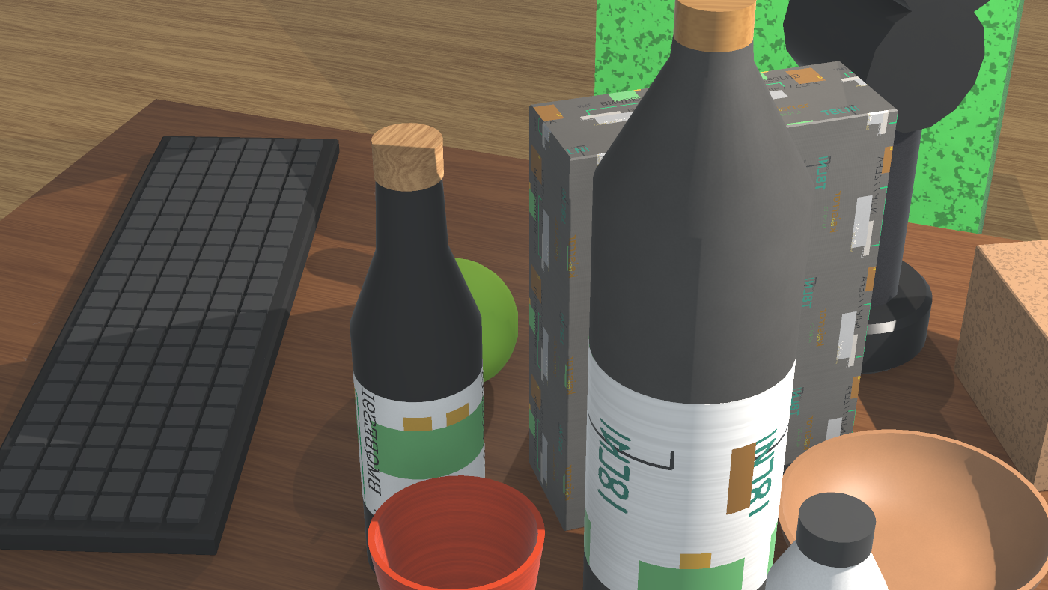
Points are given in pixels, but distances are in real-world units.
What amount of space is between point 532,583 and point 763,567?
0.110m

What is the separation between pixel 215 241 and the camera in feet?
3.284

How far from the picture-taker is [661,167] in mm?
584

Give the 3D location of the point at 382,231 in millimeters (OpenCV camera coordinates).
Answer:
(-61, -27, 666)

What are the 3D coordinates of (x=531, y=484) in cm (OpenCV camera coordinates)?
(0.4, 10.0, 82.2)

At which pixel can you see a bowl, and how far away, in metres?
(930, 509), 0.793 metres

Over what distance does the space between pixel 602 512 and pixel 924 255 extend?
425mm

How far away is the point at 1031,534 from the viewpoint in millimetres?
754

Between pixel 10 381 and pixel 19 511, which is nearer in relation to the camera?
pixel 19 511

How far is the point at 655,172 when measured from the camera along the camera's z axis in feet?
1.921

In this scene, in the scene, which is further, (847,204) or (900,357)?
(900,357)

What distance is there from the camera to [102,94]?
3158 millimetres

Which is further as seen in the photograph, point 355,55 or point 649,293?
point 355,55

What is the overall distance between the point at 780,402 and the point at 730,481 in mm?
39

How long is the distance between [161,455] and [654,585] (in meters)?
0.287

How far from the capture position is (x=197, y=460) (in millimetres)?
812

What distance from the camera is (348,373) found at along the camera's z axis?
0.906 metres

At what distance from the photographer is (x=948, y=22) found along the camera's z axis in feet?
2.620
